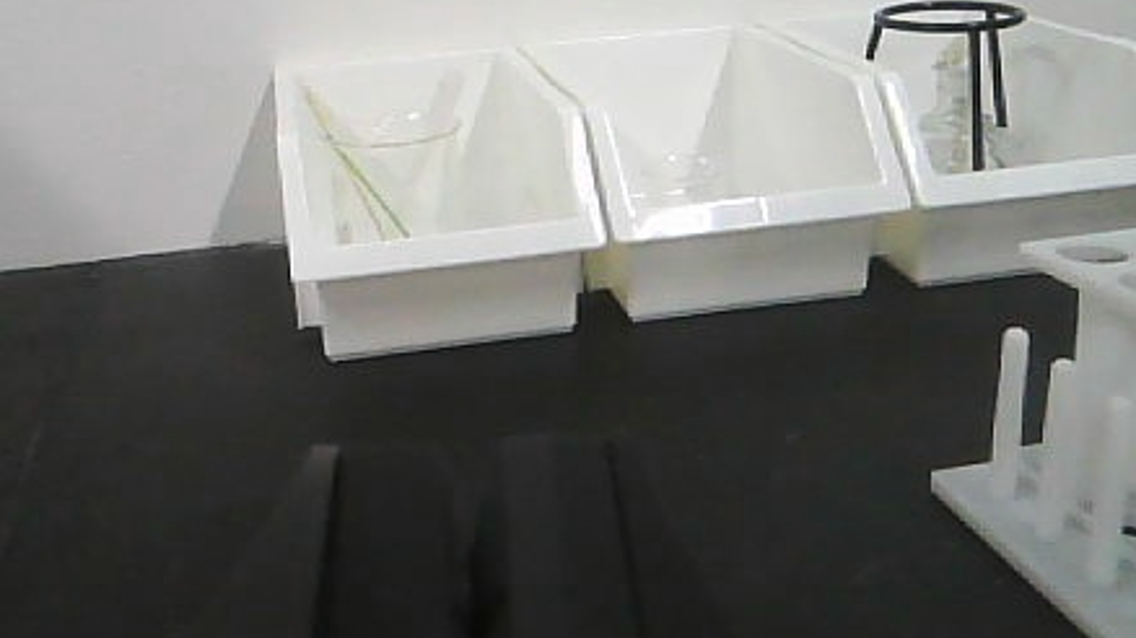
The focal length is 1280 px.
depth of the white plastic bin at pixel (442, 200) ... 0.743 m
